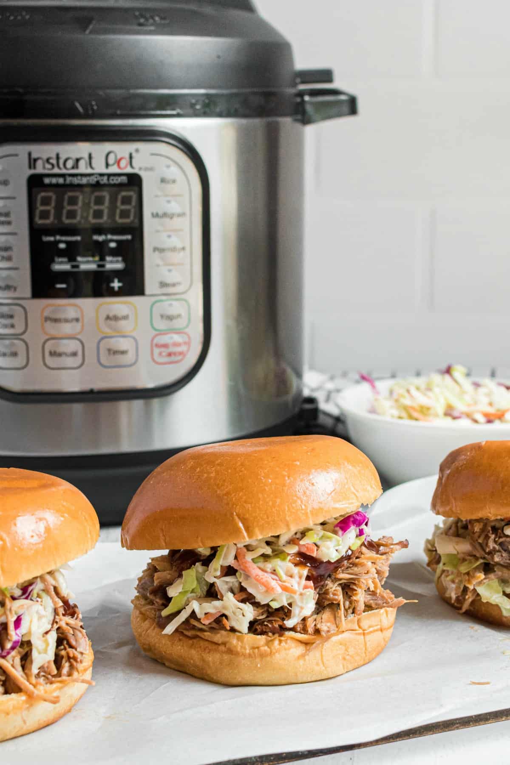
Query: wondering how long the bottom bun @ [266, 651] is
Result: 10.4 cm.
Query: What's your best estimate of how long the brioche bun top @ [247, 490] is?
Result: 10.9 cm.
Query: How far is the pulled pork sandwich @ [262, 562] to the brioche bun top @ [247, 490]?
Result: 3.5 cm.
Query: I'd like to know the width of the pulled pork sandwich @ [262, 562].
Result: 10.6 cm.
